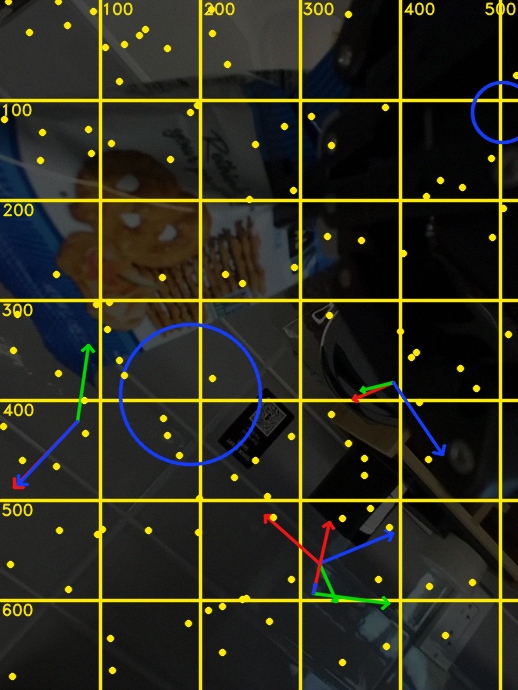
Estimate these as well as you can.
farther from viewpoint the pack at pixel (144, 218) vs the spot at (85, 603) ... the spot at (85, 603)
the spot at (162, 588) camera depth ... 22.0 inches
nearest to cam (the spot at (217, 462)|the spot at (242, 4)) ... the spot at (242, 4)
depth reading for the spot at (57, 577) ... 20.3 inches
